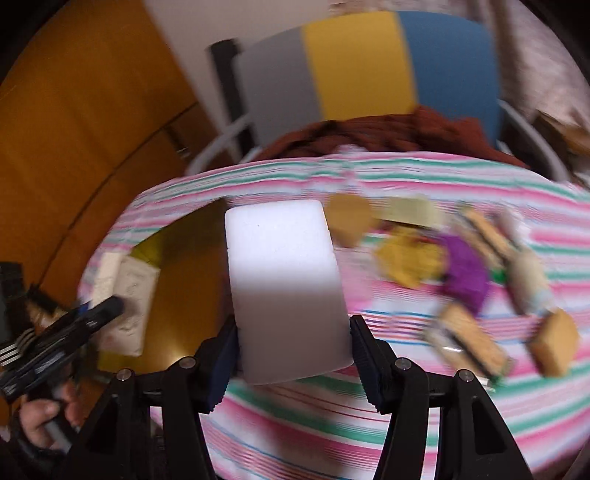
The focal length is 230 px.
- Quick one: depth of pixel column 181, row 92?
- about 102.0 centimetres
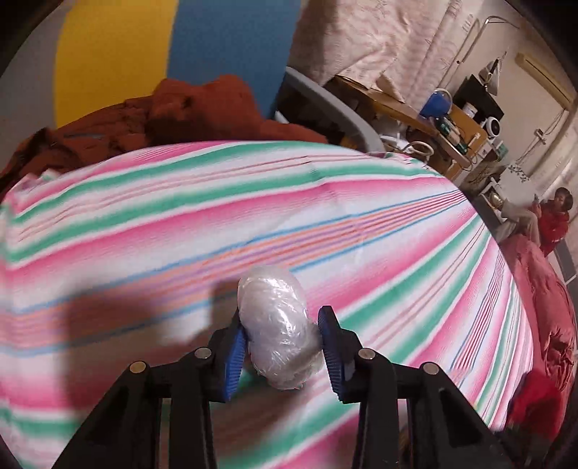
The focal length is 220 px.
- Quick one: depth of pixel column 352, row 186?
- about 22.3 centimetres
